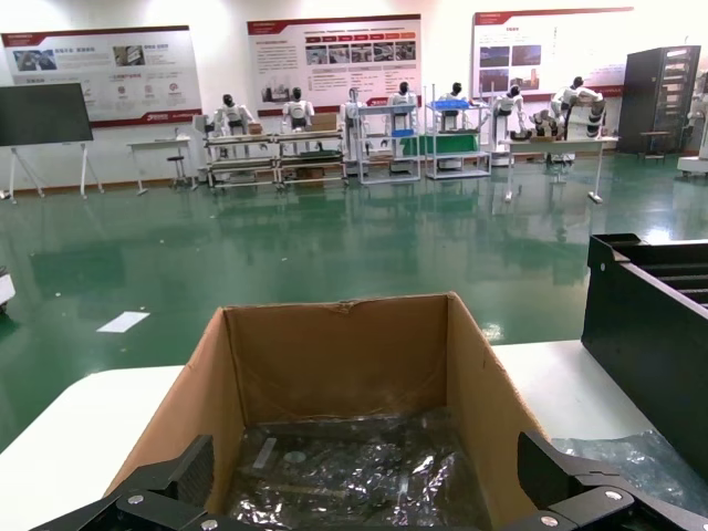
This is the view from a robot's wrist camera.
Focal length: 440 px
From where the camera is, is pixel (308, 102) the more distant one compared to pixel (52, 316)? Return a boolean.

True

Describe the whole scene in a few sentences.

An open cardboard box with crinkled plastic inside sits on a white table, with black gripper parts at the bottom of the view. Beyond it is a wide, glossy green floor with a sheet of white paper on it. Along the far side, white and black robots stand near workbenches and racks, with posters on the wall behind them.

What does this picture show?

It shows an open cardboard box on a white table in a large room with a green floor and a row of robots along the far side.

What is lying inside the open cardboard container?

Shiny, crinkled clear plastic

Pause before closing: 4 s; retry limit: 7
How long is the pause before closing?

The pause before closing is 4 s.

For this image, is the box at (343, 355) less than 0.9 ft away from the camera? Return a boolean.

False

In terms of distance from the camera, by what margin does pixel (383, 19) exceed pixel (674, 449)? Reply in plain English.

By about 19.0 ft.

